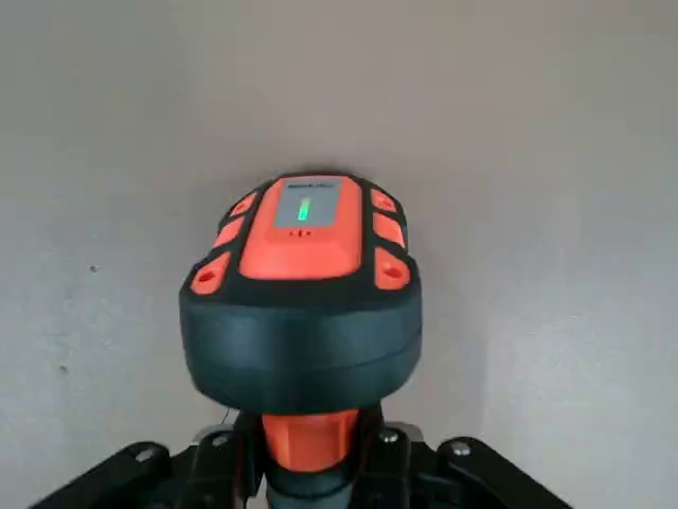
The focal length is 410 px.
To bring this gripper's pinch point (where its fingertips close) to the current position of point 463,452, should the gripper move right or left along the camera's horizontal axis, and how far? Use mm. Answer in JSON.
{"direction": "right", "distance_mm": 39}

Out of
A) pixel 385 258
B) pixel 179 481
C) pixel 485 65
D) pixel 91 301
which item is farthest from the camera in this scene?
pixel 91 301

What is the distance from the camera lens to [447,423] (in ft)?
0.651

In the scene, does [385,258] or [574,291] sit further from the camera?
[574,291]

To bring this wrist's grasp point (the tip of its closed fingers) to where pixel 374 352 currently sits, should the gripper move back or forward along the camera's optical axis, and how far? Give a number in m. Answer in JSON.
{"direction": "back", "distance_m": 0.054}

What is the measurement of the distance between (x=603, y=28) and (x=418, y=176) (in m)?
0.097

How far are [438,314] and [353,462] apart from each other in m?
0.086

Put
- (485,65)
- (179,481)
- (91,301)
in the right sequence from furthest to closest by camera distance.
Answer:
(91,301) > (485,65) > (179,481)

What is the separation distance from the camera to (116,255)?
0.192m

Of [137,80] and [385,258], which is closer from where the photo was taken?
[385,258]

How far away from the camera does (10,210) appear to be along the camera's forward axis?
7.53 inches

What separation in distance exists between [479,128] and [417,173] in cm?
3.3

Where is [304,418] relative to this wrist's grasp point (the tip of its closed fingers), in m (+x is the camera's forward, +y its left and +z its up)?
(-0.040, 0.002, 0.009)

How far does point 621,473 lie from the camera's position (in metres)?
0.199

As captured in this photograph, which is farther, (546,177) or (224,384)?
(546,177)

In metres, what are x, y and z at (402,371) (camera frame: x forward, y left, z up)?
(0.108, -0.016, -0.030)

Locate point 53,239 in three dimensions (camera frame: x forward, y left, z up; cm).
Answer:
(19.3, 13.6, 0.8)

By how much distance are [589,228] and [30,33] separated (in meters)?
0.262

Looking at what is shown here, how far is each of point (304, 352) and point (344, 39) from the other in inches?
5.48

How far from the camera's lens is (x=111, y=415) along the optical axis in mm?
204

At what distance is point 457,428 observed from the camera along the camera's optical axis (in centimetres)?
19.9

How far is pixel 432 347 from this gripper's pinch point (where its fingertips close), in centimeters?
6.5

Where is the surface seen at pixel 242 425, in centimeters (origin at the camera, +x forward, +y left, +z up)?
(12.3, 3.0, -5.1)

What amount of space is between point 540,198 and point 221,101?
148mm

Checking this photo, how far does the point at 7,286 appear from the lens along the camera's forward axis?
0.646ft

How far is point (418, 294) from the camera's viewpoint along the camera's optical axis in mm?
112

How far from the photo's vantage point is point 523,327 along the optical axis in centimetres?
19.0
